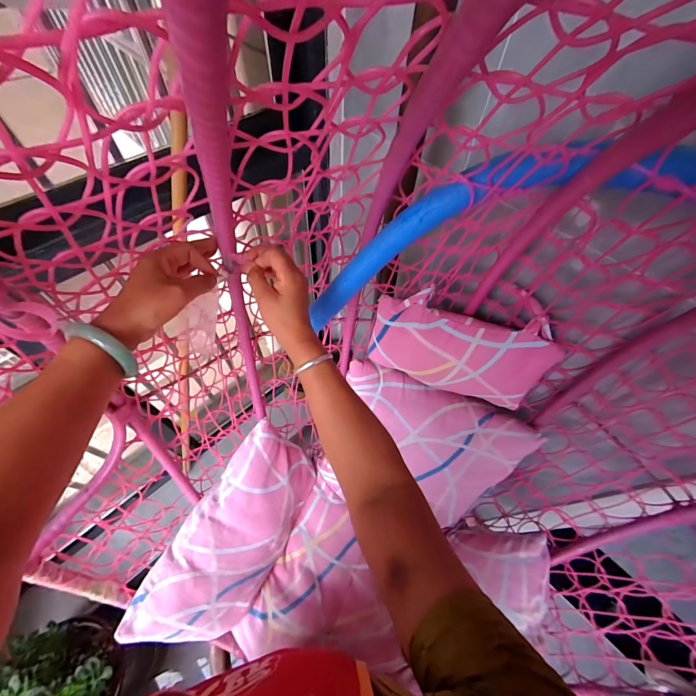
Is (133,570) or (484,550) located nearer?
(133,570)

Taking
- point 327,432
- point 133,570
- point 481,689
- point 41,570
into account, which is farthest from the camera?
point 133,570

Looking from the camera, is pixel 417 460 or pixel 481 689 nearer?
pixel 481 689

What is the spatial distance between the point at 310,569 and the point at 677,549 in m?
0.672

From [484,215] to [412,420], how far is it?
464 mm

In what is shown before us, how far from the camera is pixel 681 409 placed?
1.436ft

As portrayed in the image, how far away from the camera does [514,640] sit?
7.90 inches

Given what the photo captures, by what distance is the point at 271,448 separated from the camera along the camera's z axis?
0.711 meters

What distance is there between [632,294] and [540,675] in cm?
42.0

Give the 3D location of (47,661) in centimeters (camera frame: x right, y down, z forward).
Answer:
(-70.7, 73.7, 74.0)

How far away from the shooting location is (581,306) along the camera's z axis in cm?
46.2

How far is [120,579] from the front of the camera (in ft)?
1.880

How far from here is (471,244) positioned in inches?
18.14

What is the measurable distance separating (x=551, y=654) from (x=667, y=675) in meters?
0.169

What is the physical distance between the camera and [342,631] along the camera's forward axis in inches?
26.61

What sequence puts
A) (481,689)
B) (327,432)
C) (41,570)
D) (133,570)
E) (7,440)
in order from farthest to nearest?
1. (133,570)
2. (41,570)
3. (327,432)
4. (7,440)
5. (481,689)

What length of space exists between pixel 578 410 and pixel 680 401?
180mm

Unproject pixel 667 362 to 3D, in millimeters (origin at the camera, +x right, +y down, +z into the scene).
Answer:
(443, 20, 449)

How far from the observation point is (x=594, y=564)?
0.612 m

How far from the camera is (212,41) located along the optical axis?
108 mm

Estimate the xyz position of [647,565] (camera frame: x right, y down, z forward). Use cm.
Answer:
(51.0, 37.1, 54.6)

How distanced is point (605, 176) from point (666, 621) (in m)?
0.696

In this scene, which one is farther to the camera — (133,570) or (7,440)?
(133,570)
